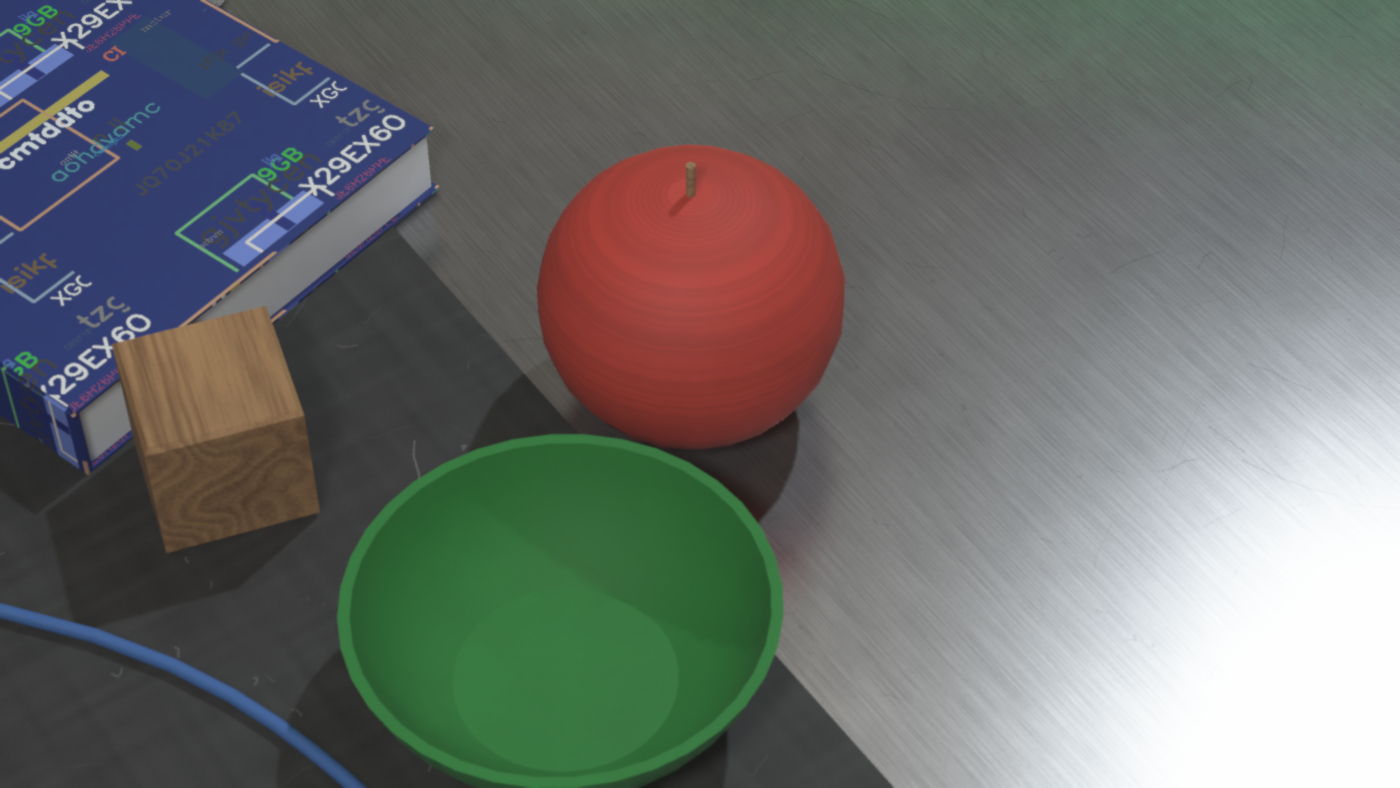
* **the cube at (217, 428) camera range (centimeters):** 71.3
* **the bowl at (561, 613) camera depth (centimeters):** 72.0
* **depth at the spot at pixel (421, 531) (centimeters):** 71.1
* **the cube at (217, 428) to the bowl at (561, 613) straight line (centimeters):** 10.1
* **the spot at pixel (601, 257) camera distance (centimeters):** 71.8
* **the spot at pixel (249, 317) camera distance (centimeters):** 73.9
